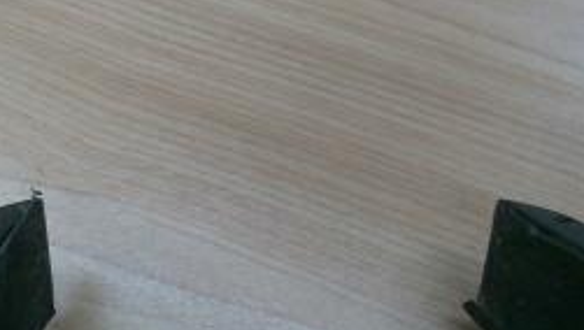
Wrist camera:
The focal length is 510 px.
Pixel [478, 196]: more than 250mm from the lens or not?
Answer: No
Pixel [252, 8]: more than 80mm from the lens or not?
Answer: Yes
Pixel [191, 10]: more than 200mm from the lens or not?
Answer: No
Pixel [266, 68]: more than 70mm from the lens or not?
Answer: Yes
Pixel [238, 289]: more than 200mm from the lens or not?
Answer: No
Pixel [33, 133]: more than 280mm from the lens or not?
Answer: No
